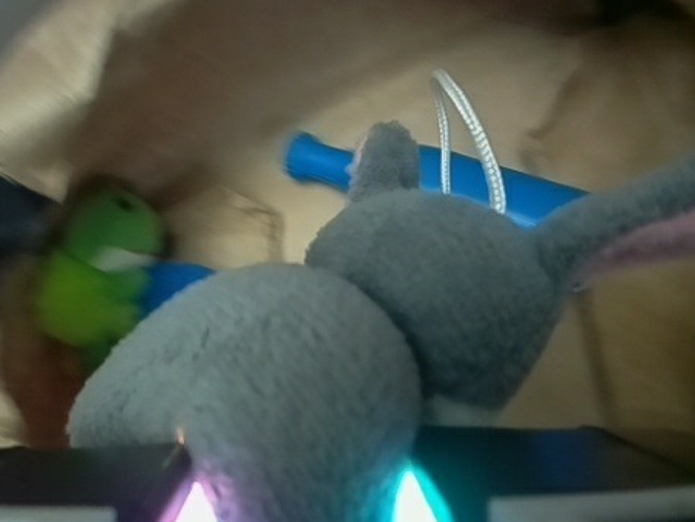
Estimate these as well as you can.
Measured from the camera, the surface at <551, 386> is 7.4 in away.
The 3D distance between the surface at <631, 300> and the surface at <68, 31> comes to 7.7 in.
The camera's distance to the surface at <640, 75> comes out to 7.5 in.
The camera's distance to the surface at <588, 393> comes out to 7.4 in.
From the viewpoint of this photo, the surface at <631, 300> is 7.4 in away.
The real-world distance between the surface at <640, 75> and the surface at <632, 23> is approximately 0.7 in.
